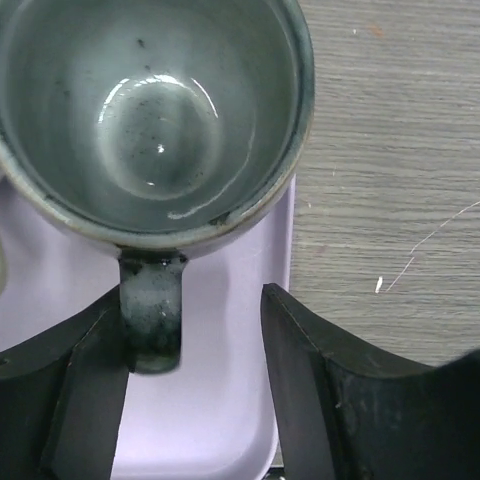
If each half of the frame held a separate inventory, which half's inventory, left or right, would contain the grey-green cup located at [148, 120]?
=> left
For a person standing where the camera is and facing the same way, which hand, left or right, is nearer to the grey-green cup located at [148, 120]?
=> left
